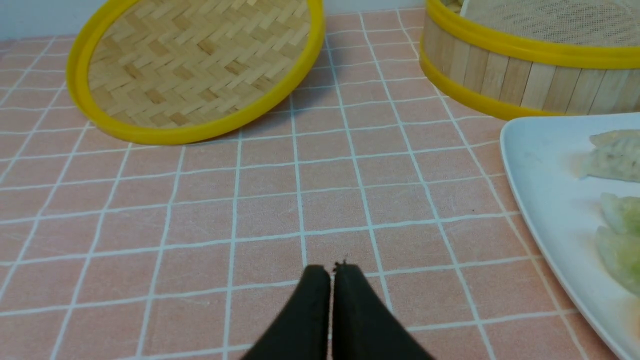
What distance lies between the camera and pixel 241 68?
1.463 ft

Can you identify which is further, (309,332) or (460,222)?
(460,222)

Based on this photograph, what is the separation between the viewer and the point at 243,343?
25.4 centimetres

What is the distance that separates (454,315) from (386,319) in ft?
0.63

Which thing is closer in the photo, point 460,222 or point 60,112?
point 460,222

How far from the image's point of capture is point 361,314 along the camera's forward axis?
0.09 m

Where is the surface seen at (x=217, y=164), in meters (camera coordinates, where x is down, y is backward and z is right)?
(-0.018, -0.371, -0.086)

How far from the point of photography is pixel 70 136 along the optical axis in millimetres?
410

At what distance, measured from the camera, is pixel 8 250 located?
1.016ft

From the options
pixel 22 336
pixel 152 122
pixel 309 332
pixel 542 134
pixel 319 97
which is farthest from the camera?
pixel 319 97

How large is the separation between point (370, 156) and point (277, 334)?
0.30 meters

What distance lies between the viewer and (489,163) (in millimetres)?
360

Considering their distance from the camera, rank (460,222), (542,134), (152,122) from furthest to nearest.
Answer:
(152,122), (542,134), (460,222)

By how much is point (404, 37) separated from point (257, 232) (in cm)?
33.3

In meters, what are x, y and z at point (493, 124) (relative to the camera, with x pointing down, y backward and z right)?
(-0.054, -0.399, 0.151)

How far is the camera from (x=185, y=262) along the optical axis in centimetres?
29.7

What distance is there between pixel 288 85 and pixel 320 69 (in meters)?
0.10

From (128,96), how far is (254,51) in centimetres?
13.0

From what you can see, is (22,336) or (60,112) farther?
(60,112)

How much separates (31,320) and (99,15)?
35.4cm

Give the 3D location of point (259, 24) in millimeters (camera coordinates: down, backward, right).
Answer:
(-169, -474, -65)

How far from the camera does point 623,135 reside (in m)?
0.35

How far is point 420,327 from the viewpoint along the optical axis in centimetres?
25.7
